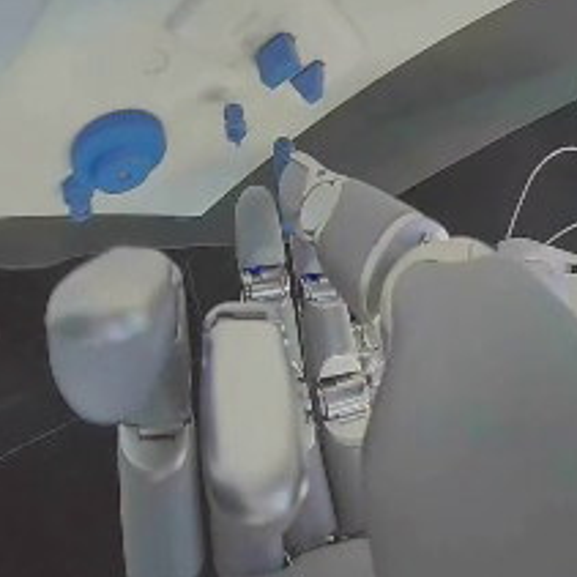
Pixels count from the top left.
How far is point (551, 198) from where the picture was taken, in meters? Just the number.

0.563

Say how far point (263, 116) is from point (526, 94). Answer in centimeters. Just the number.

38.5

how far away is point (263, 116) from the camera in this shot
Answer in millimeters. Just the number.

284

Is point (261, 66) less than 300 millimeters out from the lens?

Yep

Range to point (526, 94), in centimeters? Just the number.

41.9

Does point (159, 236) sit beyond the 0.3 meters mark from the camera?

Yep

